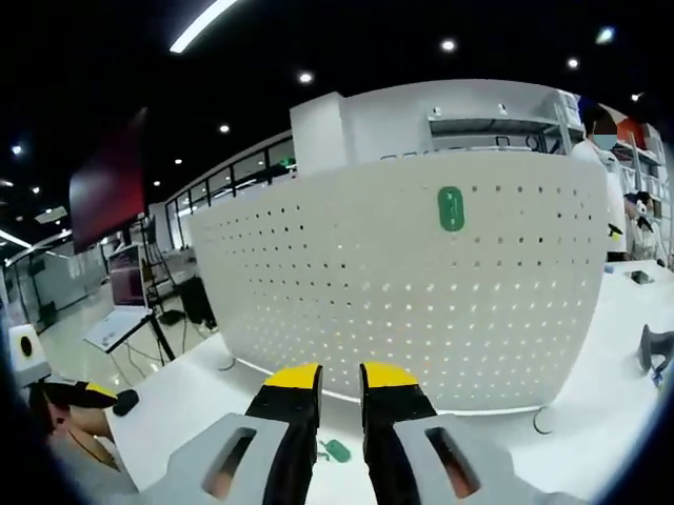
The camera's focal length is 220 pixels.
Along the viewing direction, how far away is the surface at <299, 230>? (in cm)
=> I'd estimate 28.5 centimetres.
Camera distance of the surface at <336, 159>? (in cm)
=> I'd say 240.1 centimetres.
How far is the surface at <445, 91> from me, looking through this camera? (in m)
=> 1.868 metres from the camera.
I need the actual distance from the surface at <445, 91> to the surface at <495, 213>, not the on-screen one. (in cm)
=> Roughly 283.2 centimetres in a straight line.
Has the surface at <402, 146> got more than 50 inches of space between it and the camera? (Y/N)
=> Y
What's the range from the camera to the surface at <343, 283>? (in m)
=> It's 0.279 metres away.
